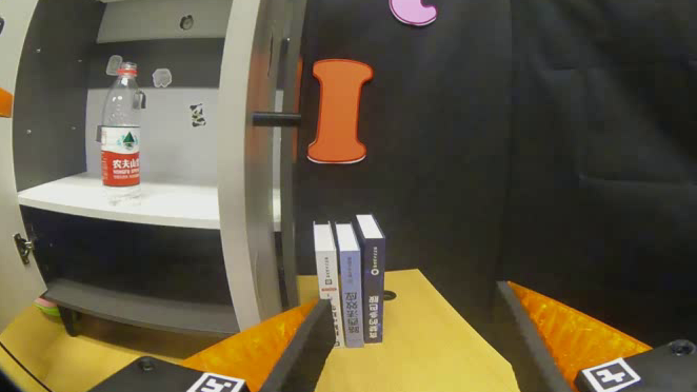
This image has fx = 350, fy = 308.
Q1. How far is pixel (531, 282) from where the picture was taken in cm? Return JSON.
A1. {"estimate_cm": 97.1}

Q2. Straight-line distance, pixel (327, 234) to pixel (531, 282) in cm? Return JSON.
A2. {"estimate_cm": 75.7}

Q3. camera to pixel (228, 231) distance pls
(in cm) Return JSON.
A3. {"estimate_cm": 15.7}

